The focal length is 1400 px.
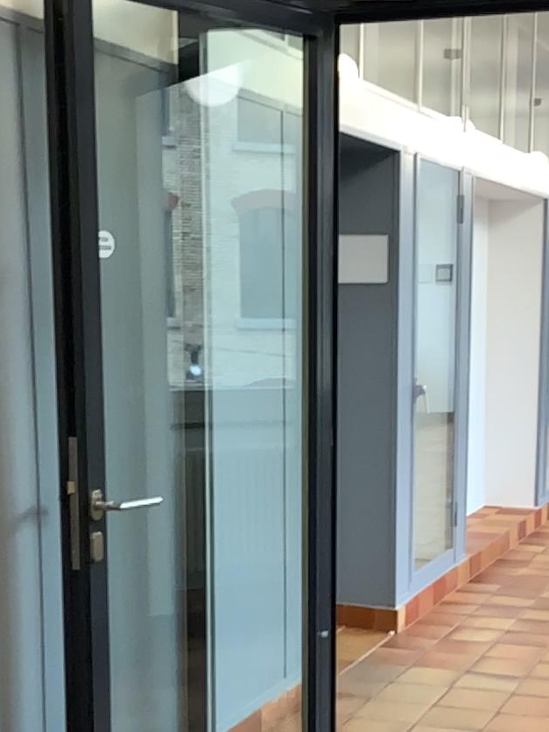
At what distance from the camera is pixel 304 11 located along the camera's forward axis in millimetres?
3817

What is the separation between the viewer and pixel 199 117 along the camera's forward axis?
420 centimetres

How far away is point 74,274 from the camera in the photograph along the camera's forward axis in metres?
3.30

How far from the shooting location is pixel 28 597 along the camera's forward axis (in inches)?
132

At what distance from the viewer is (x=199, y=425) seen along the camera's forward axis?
13.9 feet

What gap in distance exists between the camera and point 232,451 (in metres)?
4.36
